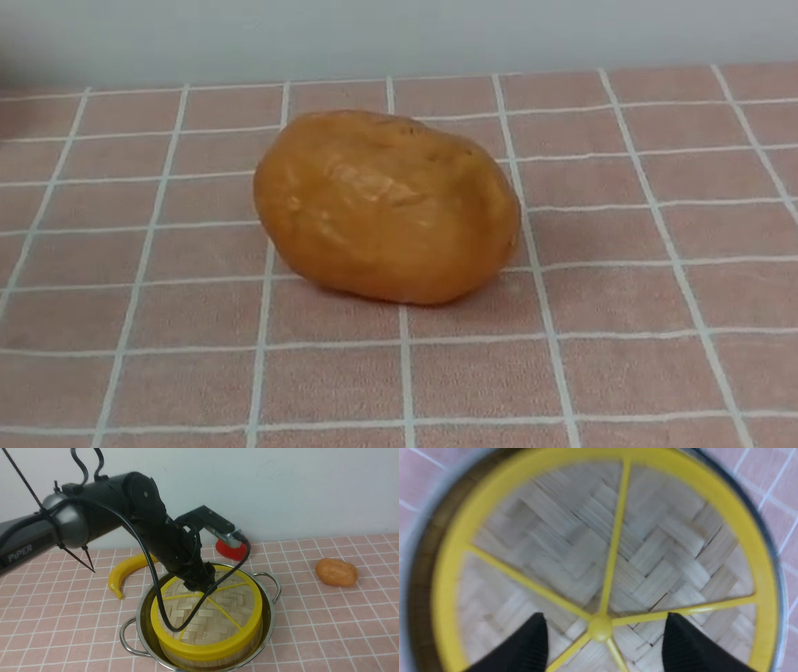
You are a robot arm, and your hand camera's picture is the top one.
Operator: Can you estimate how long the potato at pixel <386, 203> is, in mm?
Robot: 90 mm
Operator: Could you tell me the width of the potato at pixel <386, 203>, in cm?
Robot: 6.0 cm
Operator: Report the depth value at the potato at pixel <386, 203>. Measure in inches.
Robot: 15.3 in
